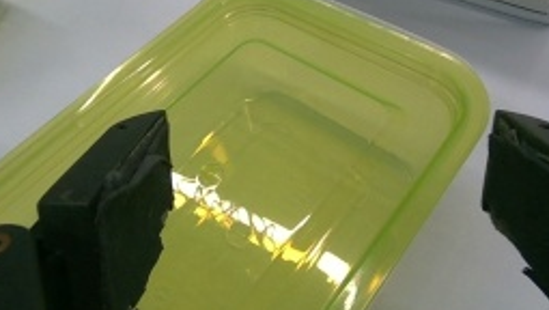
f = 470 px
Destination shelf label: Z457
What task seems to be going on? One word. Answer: Grasping
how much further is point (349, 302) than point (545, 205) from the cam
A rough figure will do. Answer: 8 cm
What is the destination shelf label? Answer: Z457
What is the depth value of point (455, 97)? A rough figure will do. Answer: 20 cm
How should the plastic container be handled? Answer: Grip its rim gently.
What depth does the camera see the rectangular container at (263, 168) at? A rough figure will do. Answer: 19 cm
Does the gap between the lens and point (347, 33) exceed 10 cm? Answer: yes
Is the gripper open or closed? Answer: The gripper is open.
